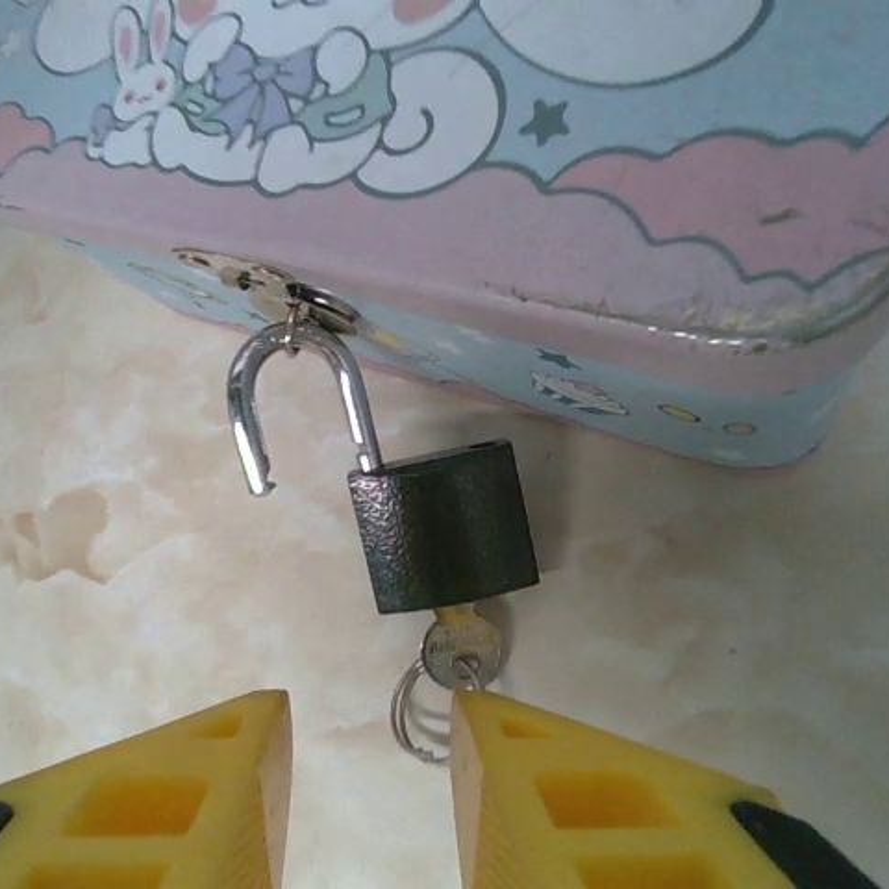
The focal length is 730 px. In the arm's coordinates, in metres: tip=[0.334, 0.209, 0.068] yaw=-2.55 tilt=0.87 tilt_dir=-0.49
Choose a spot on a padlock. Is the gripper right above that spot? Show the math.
Padlock: pixel (441, 528)
Spot straight below the gripper: (512, 706)
Error right in the picture: about -0.004 m
Error up in the picture: about 0.032 m
Picture right, in the arm's axes = (cos(yaw), sin(yaw)) = (cos(-2.55), sin(-2.55)) = (-0.830, -0.558)
Picture up, in the arm's axes = (-sin(yaw), cos(yaw)) = (0.558, -0.830)
Move = error right * picture right + error up * picture up = -0.004 * (-0.830, -0.558) + 0.032 * (0.558, -0.830) = (0.021, -0.024) m
New position = tip + move = (0.334, 0.209) + (0.021, -0.024) = (0.355, 0.185) m
Length of the move = sqrt(0.021^2 + (-0.024)^2) = 0.032 m
Lined up (within 0.02 m)? 0.032 >= 0.02, so no
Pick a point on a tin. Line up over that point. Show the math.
Tin: pixel (665, 278)
Spot straight below the gripper: (512, 706)
Error right in the picture: about 0.043 m
Error up in the picture: about 0.044 m
Picture right, in the arm's axes = (cos(yaw), sin(yaw)) = (cos(-2.55), sin(-2.55)) = (-0.830, -0.558)
Picture up, in the arm's axes = (-sin(yaw), cos(yaw)) = (0.558, -0.830)
Move = error right * picture right + error up * picture up = 0.043 * (-0.830, -0.558) + 0.044 * (0.558, -0.830) = (-0.011, -0.061) m
New position = tip + move = (0.334, 0.209) + (-0.011, -0.061) = (0.323, 0.148) m
Length of the move = sqrt((-0.011)^2 + (-0.061)^2) = 0.062 m
Lined up already (within 0.02 m)? 0.062 >= 0.02, so no
